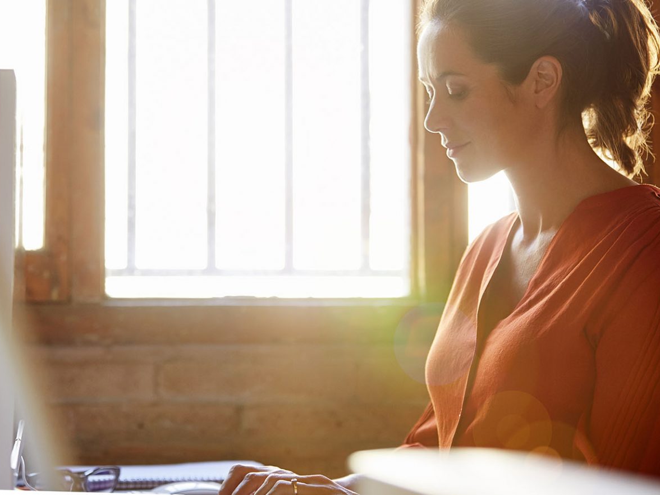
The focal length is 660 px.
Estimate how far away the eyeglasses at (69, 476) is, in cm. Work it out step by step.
Edge pixels: (18, 476), (119, 479)
Physical span ≈ 20.0 cm
Span in pixels = √((119 − 18)² + (479 − 476)²) = 101 px
Depth = focal length × physical span / span in pixels = 660 × 20.0 / 101 = 130.7 cm
